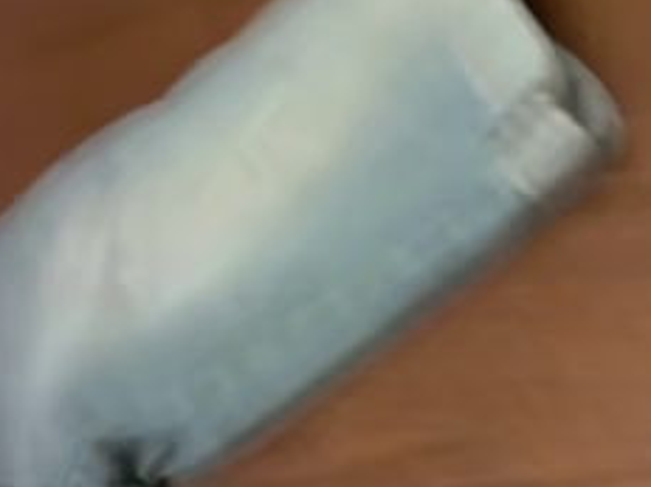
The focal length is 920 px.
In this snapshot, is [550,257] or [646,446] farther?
[550,257]

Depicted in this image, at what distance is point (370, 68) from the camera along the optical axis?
14.35 inches

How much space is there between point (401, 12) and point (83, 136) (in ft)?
1.03

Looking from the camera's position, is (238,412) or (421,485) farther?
(238,412)

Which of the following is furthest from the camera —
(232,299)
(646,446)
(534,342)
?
(232,299)

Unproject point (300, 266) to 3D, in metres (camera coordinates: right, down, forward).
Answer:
(-0.008, 0.009, 0.386)

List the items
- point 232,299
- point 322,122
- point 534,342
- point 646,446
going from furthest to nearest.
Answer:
point 232,299
point 322,122
point 534,342
point 646,446

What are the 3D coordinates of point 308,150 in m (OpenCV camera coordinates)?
(-0.005, -0.037, 0.379)

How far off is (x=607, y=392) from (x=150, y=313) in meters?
0.21

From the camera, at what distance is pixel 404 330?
1.215ft

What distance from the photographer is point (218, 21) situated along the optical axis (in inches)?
21.68

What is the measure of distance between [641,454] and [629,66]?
14.7 centimetres

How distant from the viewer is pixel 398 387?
1.192ft

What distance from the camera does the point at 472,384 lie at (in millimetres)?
337

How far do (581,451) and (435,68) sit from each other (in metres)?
0.15

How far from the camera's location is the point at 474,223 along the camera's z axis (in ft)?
1.14

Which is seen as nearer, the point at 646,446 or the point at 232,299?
the point at 646,446

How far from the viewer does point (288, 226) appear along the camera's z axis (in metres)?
0.38

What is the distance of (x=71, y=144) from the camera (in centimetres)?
62.5

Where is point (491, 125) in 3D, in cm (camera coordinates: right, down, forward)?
(6.1, -4.3, 33.1)

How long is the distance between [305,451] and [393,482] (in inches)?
1.99

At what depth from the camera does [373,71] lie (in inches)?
14.34

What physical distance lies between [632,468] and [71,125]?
0.46m
